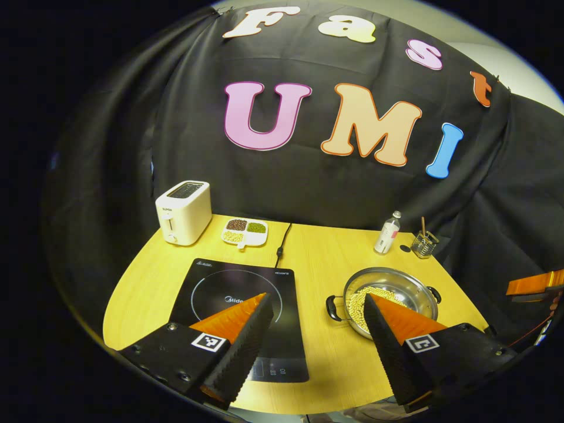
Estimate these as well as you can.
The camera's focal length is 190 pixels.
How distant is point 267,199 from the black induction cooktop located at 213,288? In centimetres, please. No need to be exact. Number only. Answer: 41
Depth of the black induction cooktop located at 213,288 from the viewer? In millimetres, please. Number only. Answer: 359
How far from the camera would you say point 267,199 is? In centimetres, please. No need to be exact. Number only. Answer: 68
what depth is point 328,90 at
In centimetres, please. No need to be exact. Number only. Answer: 48
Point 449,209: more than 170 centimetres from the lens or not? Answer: no
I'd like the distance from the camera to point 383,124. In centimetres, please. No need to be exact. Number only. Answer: 51
